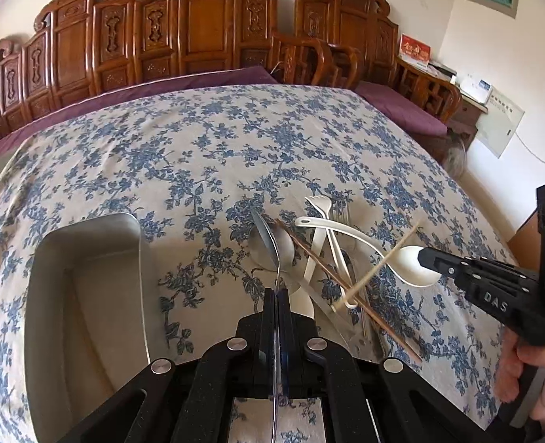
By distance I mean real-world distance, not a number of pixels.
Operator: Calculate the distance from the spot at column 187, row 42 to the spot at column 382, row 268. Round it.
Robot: 48in
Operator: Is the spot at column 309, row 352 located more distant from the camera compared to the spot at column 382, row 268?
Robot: no
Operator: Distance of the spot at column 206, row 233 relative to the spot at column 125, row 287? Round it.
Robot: 4in
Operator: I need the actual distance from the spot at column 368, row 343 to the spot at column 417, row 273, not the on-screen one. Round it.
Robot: 4in
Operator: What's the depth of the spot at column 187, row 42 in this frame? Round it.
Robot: 34in
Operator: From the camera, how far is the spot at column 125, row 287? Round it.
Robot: 8in
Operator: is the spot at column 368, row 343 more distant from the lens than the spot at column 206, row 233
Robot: no
